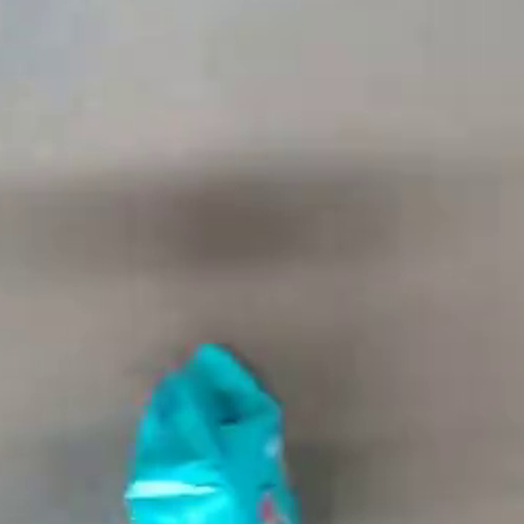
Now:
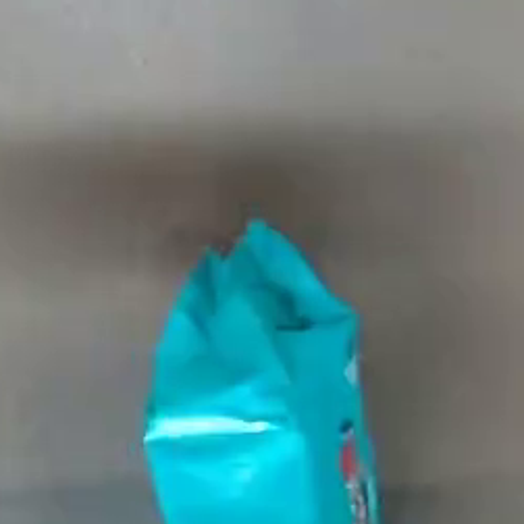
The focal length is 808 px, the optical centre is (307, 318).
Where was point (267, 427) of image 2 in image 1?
[209, 490]
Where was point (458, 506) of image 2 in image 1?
out of view
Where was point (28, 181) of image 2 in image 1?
[47, 314]
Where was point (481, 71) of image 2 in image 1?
[366, 234]
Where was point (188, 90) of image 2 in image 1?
[159, 251]
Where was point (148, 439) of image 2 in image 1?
[128, 497]
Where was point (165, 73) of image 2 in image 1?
[143, 240]
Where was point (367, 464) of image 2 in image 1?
[283, 508]
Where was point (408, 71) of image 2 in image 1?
[314, 235]
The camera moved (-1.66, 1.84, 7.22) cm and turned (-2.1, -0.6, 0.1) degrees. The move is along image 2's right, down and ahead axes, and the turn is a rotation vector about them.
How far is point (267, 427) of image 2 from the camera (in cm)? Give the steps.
Same point in image 1: (209, 490)
Lens distortion: small
Without the rotation = (209, 490) rotated by (2.1, 0.6, -0.1) degrees = (219, 459)
Shift in x = 219 - 267 = -48 px
Pixels from centre = 219 - 307 = -88 px
Depth = (focal length * move right - pixels from centre * move ahead) / shift = (808 * (-1.66) - (-88) * 7.22) / (-48) = (-1341.28 - (-635.36)) / (-48) = -705.92 / (-48) = 14.7 cm
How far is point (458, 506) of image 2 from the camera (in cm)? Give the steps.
Same point in image 1: out of view, so can't triangulate
Depth by eye: about 20.5 cm
